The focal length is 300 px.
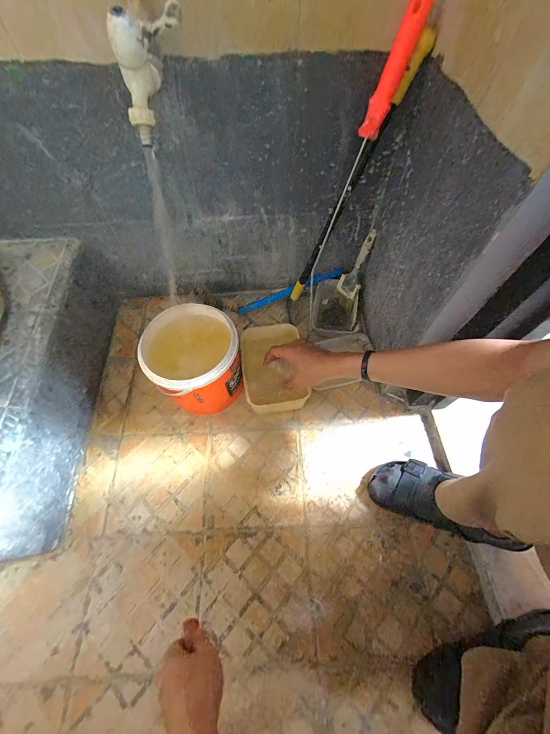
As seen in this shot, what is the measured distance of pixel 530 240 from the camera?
0.321 m

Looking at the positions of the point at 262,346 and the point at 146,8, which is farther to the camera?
the point at 262,346

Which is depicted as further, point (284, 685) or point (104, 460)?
point (104, 460)

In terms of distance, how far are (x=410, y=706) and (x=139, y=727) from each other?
0.415 m

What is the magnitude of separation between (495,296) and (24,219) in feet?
2.929

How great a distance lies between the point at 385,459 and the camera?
634 mm

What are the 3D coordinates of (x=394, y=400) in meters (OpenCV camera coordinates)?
(0.280, 0.079, 0.691)

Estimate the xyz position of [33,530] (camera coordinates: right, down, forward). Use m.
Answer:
(-0.408, 0.276, 0.500)

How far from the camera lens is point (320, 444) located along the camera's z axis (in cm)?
65.2

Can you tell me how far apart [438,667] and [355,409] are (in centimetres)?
45.0

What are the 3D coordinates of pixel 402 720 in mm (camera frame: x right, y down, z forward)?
(192, 531, 444)

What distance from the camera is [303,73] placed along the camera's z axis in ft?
1.508

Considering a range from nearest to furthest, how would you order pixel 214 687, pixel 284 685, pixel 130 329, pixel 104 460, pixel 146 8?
1. pixel 214 687
2. pixel 146 8
3. pixel 284 685
4. pixel 104 460
5. pixel 130 329

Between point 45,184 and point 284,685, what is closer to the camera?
point 284,685

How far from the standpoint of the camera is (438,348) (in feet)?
1.338

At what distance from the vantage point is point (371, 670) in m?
0.478

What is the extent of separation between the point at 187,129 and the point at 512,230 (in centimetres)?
53.0

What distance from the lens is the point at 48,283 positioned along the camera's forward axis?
2.007 ft

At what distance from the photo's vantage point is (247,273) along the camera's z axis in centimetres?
80.3

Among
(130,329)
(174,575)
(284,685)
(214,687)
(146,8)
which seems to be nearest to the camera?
(214,687)

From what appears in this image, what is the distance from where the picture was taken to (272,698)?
464 millimetres

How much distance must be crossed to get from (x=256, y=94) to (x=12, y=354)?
2.011ft

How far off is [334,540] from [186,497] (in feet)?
1.002
